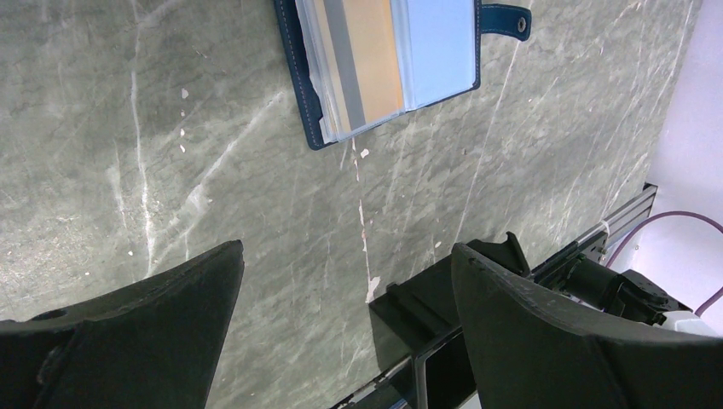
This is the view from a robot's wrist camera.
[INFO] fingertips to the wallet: 15 cm
